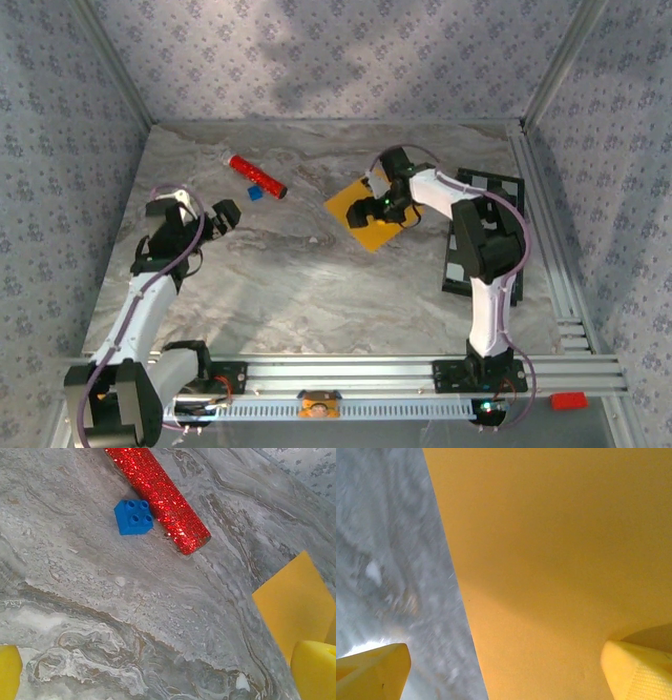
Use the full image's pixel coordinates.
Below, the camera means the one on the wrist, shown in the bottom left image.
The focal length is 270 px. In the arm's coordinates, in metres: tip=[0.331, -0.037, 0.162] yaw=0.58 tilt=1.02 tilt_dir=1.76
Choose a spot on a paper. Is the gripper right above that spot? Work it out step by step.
Paper: pixel (295, 604)
Where the gripper would land: (53, 673)
Error right in the picture ≈ 0.338 m
Error up in the picture ≈ 0.105 m
Picture right, in the arm's axes = (cos(yaw), sin(yaw)) = (cos(0.58), sin(0.58)) = (0.836, 0.548)
Picture up, in the arm's axes = (-sin(yaw), cos(yaw)) = (-0.548, 0.836)
Move = error right · picture right + error up · picture up = 0.338 · (0.836, 0.548) + 0.105 · (-0.548, 0.836) = (0.225, 0.273) m
New position = tip + move = (0.331, -0.037) + (0.225, 0.273) = (0.556, 0.236) m
Length of the move = √(0.225² + 0.273²) = 0.354 m
Lined up (within 0.02 m)? 0.354 ≥ 0.02, so no
